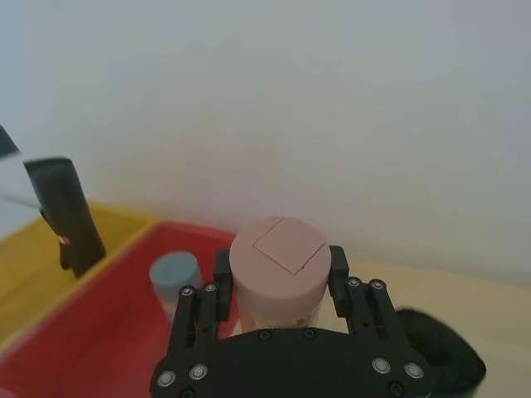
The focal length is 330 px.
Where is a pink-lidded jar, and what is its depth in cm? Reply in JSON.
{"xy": [280, 257], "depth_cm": 15.0}
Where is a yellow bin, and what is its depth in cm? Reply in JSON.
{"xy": [36, 285], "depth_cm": 44.4}
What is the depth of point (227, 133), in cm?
37.4
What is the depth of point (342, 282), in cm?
15.0
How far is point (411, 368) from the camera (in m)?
0.099
